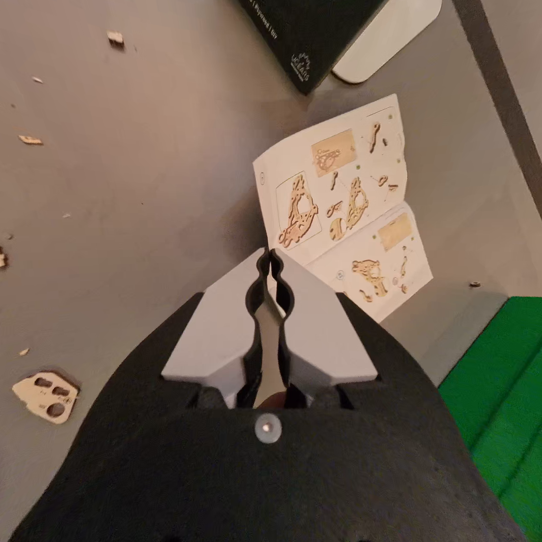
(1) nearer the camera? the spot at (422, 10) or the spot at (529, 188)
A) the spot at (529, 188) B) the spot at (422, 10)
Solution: B)
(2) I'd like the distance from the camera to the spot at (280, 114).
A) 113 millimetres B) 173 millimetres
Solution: B)
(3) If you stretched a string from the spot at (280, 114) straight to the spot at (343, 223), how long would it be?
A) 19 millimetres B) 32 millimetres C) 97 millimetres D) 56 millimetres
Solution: C)
